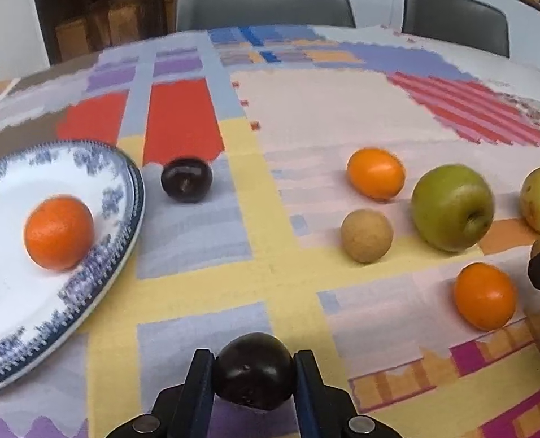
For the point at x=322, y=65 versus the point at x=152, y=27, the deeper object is the point at x=152, y=27.
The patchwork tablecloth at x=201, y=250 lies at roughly 0.18 m from the camera.
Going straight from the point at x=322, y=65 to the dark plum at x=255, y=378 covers 0.40 m.
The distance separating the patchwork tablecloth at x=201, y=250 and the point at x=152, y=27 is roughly 1.26 m.
